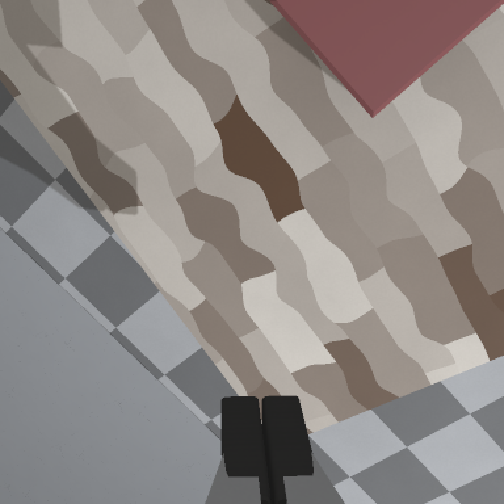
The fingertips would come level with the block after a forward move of 2.9 centimeters.
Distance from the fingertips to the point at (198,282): 9.2 centimeters.
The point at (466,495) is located 16.2 centimeters from the end effector's fingertips.
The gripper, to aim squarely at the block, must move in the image up.
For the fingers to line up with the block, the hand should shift 3.3 centimeters to the right.
